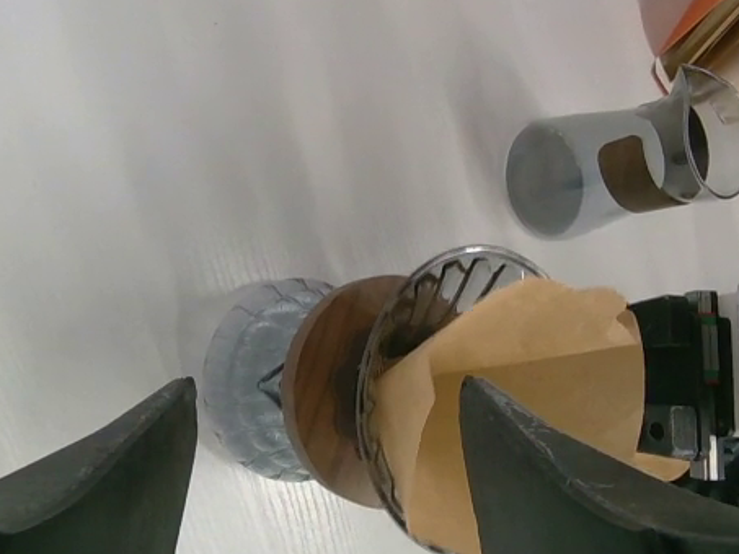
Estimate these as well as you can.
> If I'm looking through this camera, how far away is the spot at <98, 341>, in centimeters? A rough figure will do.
About 31 centimeters.
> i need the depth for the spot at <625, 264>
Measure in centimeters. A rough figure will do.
About 54 centimeters.
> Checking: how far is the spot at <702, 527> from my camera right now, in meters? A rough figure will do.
About 0.06 meters.
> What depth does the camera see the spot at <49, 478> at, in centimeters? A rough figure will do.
About 8 centimeters.
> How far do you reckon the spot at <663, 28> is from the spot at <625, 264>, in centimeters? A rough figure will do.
About 22 centimeters.
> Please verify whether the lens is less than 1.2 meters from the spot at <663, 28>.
Yes.
